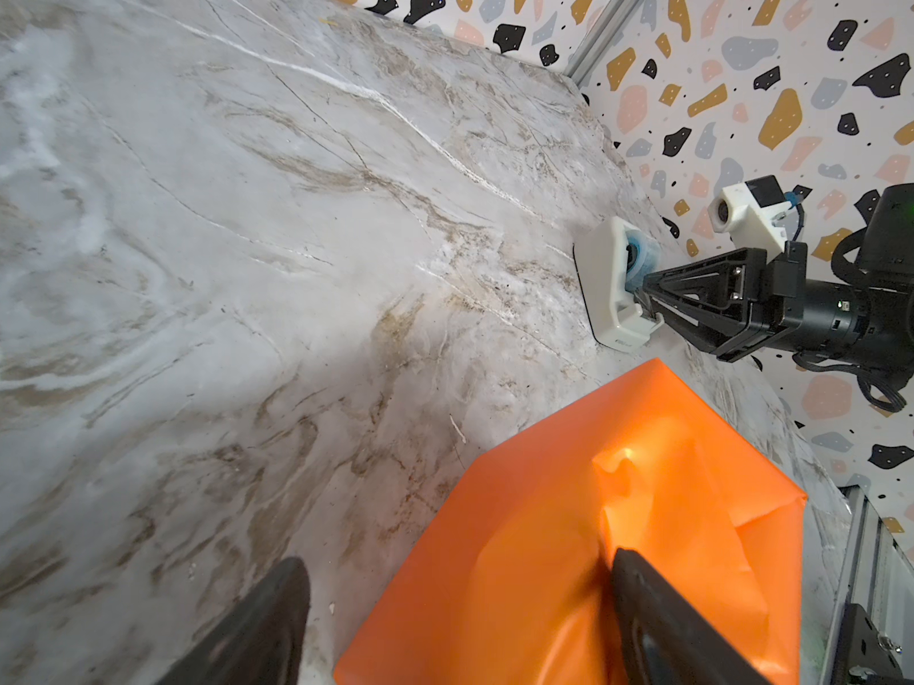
Distance from the claw tips to the tape dispenser is estimated at thirty-one centimetres.
